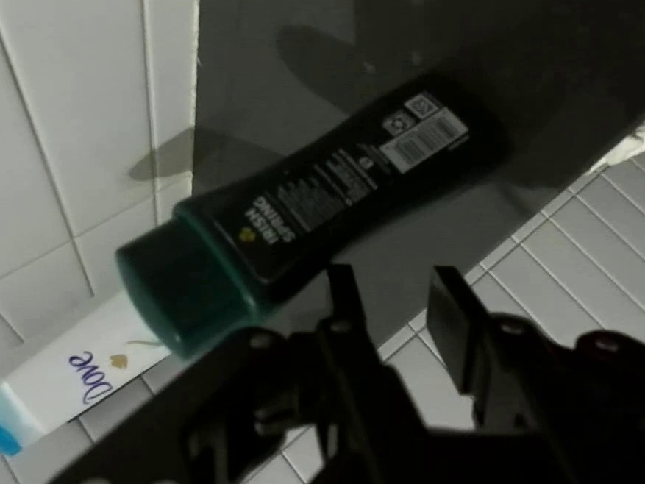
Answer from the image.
What's the length of the vector from point (457, 78) to point (78, 144) (millimetres)? 254
What's the length of the vector from point (398, 214) to point (161, 367) (millimetres)? 513
What's the length of the vector from point (561, 201) to point (52, 367) (millimetres)? 874
which is deeper point (52, 367) or point (561, 201) point (561, 201)
